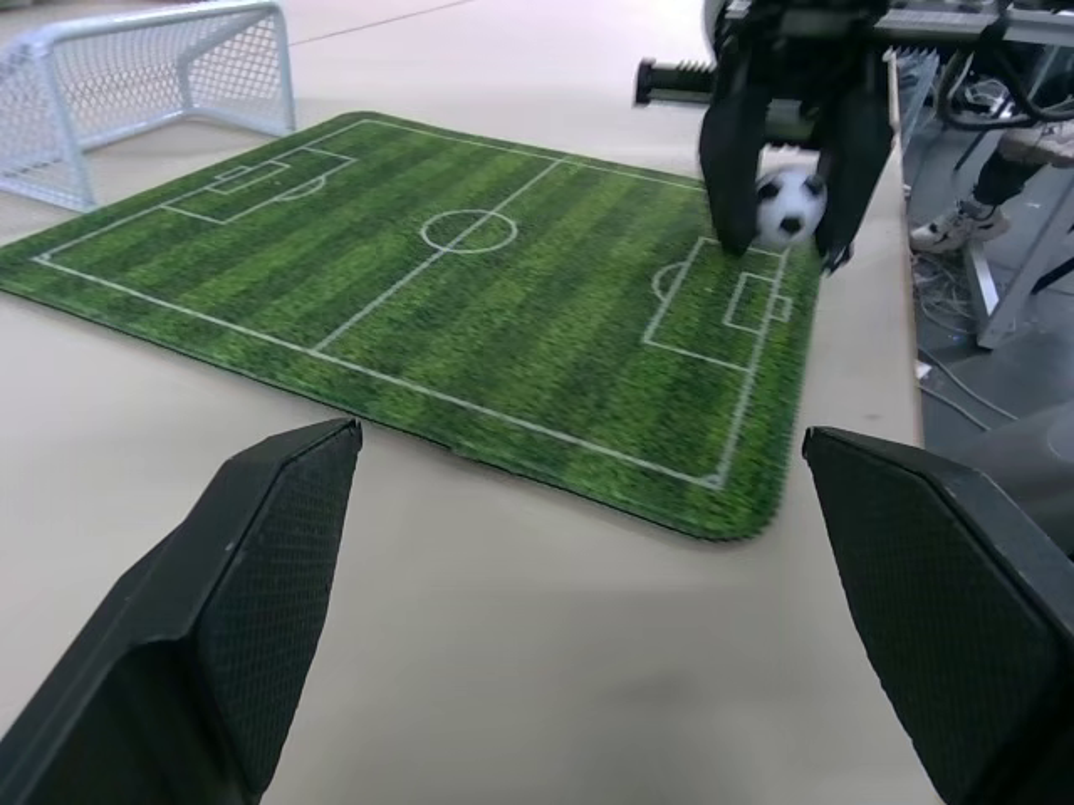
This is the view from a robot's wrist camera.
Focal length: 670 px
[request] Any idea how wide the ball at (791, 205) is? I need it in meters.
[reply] 0.019 m
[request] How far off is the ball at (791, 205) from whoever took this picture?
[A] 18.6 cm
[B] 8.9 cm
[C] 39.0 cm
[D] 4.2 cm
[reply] A
